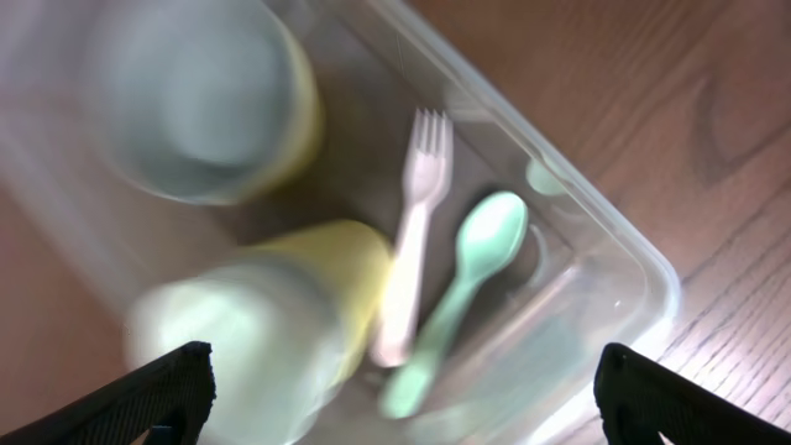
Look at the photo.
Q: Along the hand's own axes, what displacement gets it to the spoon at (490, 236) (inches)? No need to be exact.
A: Measured from the fingertips in the gripper frame, the spoon at (490, 236) lies 2 in right, 2 in down and 6 in forward.
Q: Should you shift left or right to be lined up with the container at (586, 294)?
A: In this image, the container at (586, 294) sits on the gripper's right.
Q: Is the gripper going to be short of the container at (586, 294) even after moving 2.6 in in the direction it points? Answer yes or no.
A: Yes.
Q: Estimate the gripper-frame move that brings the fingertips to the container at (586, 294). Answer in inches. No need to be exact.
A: In the gripper's frame, the offset from the fingertips to the container at (586, 294) is 5 in right, 3 in down and 5 in forward.
